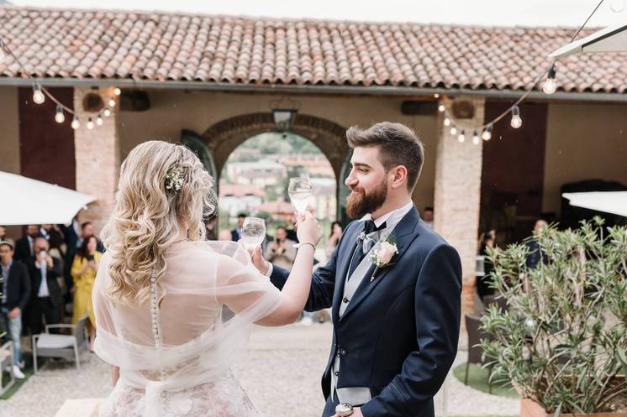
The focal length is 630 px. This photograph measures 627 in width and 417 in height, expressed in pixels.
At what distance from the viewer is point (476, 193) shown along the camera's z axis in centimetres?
971

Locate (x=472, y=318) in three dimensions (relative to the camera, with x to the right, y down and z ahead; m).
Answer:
(1.79, 1.24, 7.14)

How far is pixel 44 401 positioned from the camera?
6.30m

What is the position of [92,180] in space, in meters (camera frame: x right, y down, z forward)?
(-3.26, -0.41, 9.32)

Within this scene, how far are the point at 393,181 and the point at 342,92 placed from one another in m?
7.35

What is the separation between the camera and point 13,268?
23.7 feet

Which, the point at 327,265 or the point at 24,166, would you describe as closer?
the point at 327,265

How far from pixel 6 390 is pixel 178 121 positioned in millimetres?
6660

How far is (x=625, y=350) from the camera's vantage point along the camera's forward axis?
3340mm

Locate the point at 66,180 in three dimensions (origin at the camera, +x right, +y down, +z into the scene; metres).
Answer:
(-4.78, -0.54, 12.21)

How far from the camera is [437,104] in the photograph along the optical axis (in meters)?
11.2

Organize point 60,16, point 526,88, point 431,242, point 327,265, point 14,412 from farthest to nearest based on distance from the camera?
point 60,16, point 526,88, point 14,412, point 327,265, point 431,242

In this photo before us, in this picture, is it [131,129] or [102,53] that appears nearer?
[102,53]

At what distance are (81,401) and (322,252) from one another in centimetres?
842

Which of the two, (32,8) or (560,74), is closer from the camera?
(560,74)

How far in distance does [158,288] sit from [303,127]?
34.2 ft

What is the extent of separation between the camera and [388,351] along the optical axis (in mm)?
2178

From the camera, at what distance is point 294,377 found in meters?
7.08

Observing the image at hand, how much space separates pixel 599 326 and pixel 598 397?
372 mm

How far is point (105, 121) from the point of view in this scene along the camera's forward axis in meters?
9.35

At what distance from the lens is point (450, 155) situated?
9.63 meters

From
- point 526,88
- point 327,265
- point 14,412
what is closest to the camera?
point 327,265

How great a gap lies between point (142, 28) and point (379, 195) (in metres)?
10.1
